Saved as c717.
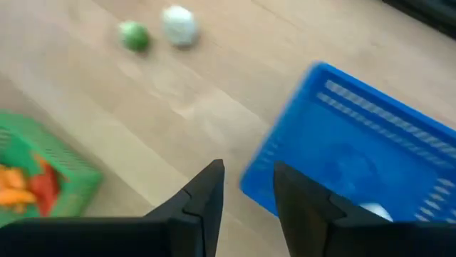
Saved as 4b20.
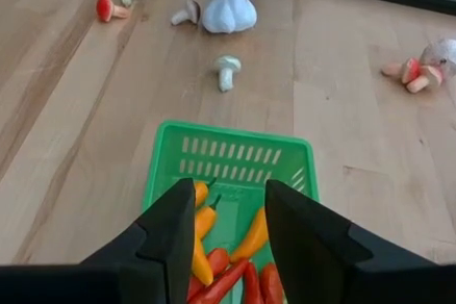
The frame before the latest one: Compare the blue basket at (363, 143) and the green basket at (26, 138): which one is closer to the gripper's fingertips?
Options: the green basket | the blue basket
the blue basket
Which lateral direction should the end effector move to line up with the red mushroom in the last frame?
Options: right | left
left
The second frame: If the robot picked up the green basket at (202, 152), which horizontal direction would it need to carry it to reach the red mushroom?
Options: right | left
left
